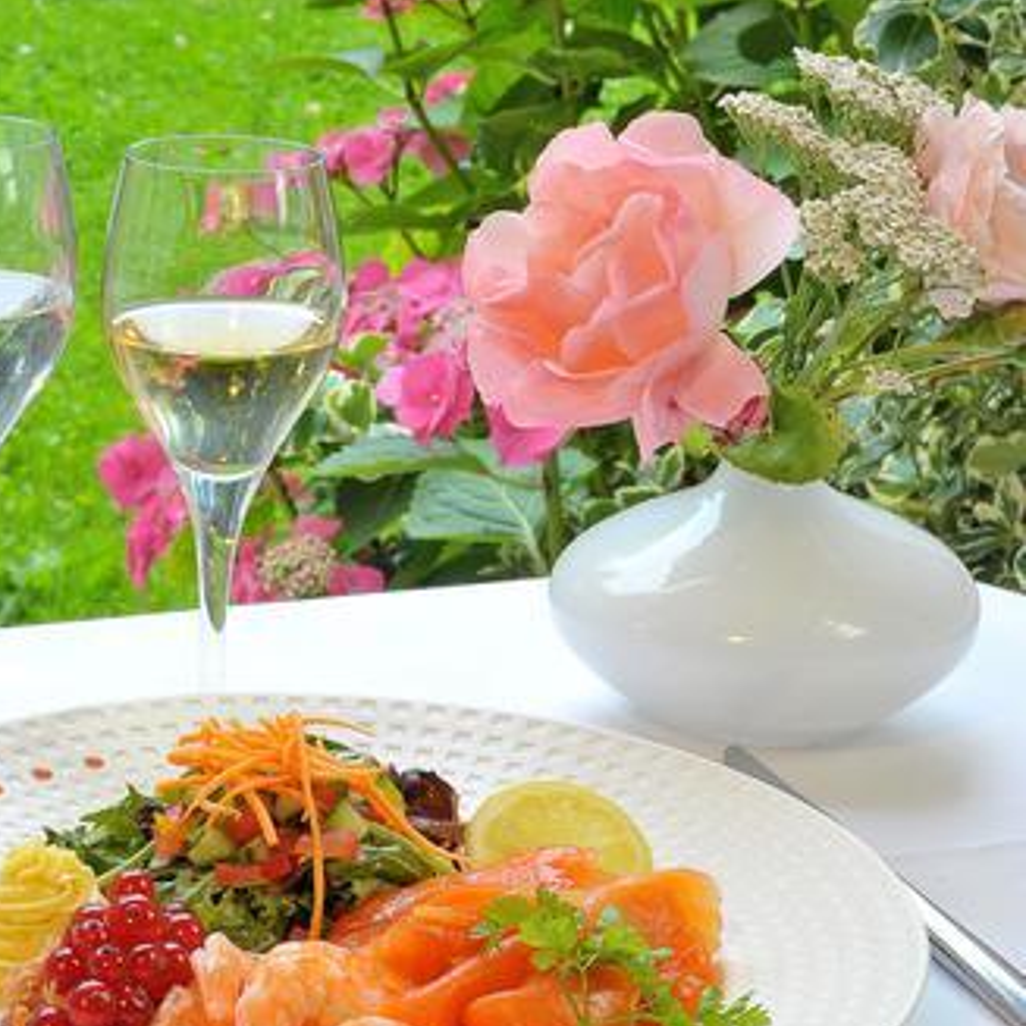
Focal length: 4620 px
In the real world, the longest dimension of the white ceramic vase located at column 764, row 610 is about 0.4 feet.
The direct distance between the white dinner plate located at column 73, row 764 and the white ceramic vase located at column 764, row 610 works out to 0.7 feet.
